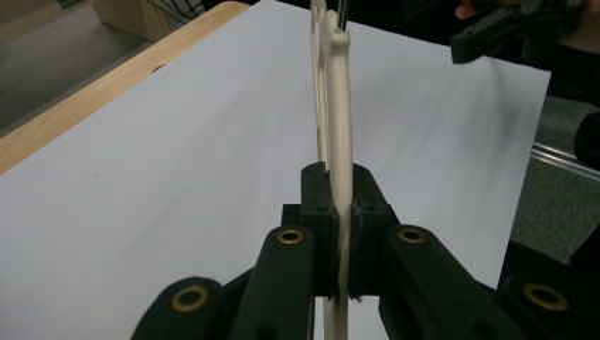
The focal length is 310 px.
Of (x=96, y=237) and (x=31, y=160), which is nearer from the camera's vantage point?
(x=96, y=237)

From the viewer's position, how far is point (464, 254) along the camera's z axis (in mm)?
275

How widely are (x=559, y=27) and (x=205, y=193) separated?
32.4cm

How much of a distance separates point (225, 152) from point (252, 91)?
112mm

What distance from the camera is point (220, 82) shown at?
43.7 centimetres

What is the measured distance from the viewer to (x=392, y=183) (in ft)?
1.061

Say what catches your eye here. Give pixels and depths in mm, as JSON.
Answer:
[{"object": "bar", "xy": [341, 163], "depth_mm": 86}]

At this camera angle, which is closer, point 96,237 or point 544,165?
point 96,237

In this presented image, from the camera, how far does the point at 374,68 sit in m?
0.445

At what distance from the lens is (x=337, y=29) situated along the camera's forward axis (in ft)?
0.281

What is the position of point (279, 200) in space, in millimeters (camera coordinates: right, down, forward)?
(-21, 31, 315)

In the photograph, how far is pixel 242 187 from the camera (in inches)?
12.84

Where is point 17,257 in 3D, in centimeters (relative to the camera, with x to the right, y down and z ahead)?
(-26.5, 8.2, 28.6)

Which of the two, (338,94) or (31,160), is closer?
(338,94)

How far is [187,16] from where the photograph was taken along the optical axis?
1689mm

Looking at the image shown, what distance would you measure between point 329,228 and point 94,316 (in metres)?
0.269

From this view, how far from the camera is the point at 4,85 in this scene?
144.5cm

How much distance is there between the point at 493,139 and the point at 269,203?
0.878 ft
